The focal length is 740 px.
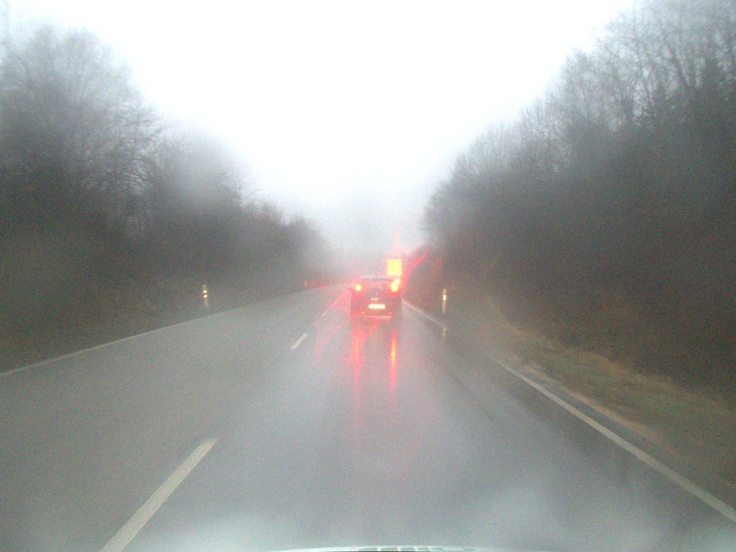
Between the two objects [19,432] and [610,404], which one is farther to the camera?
[610,404]

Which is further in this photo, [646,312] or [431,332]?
[431,332]

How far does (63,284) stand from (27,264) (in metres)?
1.18

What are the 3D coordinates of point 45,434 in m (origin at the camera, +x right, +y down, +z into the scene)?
(-3.08, 1.44, 7.14)

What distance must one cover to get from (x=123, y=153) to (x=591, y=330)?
19.4m

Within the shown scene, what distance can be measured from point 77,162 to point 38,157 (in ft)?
8.97

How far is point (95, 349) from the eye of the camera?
14.5 metres

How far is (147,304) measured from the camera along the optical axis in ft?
96.5

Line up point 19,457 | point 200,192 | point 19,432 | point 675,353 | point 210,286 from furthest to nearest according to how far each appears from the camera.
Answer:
point 200,192 > point 210,286 > point 675,353 > point 19,432 > point 19,457

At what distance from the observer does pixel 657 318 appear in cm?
1783

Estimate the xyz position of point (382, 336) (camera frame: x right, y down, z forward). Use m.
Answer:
(0.46, 1.81, 23.06)

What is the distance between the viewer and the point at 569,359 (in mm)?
13476

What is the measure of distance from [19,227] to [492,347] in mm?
14647

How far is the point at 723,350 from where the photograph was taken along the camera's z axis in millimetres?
16446

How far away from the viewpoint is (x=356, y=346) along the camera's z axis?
22799 millimetres

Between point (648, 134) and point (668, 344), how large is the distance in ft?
97.3

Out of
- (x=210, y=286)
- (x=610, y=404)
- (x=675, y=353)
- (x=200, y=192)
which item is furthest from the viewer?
(x=200, y=192)

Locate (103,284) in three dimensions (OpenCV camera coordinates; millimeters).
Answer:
(-9570, 307, 27016)

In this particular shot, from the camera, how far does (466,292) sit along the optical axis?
1145 inches

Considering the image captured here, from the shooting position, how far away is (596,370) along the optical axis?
11.3m

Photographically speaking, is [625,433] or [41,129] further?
[41,129]

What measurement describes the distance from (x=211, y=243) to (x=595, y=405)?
144ft

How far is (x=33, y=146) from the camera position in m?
23.2
